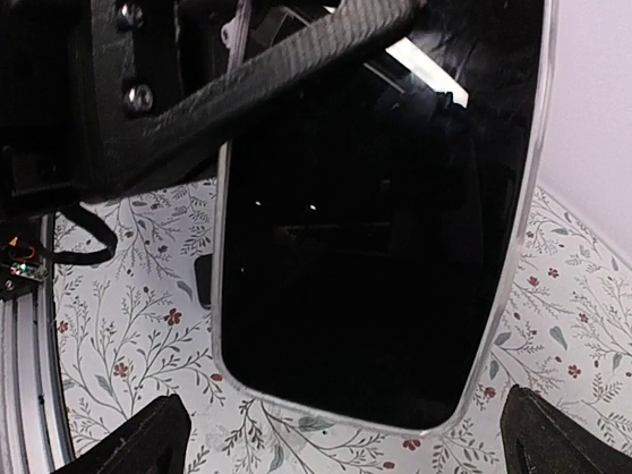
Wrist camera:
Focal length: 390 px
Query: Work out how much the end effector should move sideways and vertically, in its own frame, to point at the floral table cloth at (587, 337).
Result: Right 29.1 cm, down 19.3 cm.
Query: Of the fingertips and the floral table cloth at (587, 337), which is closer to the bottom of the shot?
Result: The fingertips.
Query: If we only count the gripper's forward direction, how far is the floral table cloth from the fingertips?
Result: 21.7 cm.
